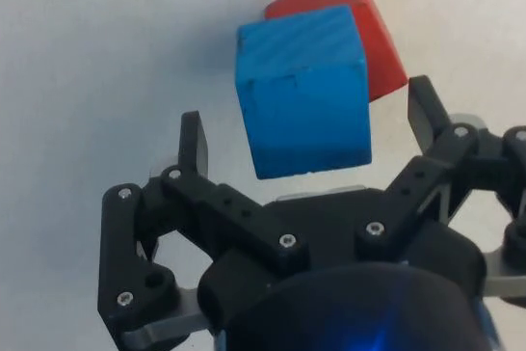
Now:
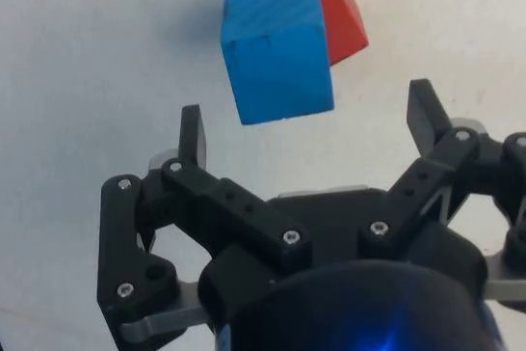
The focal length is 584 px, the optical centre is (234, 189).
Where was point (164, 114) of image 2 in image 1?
[162, 153]
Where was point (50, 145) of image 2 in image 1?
[31, 186]
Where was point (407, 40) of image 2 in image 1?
[447, 74]
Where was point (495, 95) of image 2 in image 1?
out of view
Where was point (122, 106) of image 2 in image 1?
[115, 144]
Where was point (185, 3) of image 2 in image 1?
[189, 29]
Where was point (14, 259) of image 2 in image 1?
out of view
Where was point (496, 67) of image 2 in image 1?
out of view
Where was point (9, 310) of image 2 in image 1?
out of view
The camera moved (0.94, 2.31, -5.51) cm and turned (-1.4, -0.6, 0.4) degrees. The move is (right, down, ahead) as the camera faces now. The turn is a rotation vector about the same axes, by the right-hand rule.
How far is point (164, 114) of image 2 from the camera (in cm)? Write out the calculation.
In image 1: (162, 153)
Lens distortion: small
Without the rotation = (162, 153) rotated by (1.4, 0.6, -0.4) degrees = (168, 139)
Disparity in y = 139 - 114 = 25 px
Pixels from centre = 139 - 189 = -50 px
Depth = (focal length * move down - pixels from centre * move ahead) / disparity = (584 * 2.31 - (-50) * (-5.51)) / 25 = (1349.04 - 275.5) / 25 = 1073.54 / 25 = 42.9 cm
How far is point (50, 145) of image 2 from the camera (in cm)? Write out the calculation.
In image 1: (31, 186)
Lens distortion: small
Without the rotation = (31, 186) rotated by (1.4, 0.6, -0.4) degrees = (38, 173)
Disparity in y = 173 - 145 = 28 px
Pixels from centre = 173 - 189 = -16 px
Depth = (focal length * move down - pixels from centre * move ahead) / disparity = (584 * 2.31 - (-16) * (-5.51)) / 28 = (1349.04 - 88.16) / 28 = 1260.88 / 28 = 45.0 cm
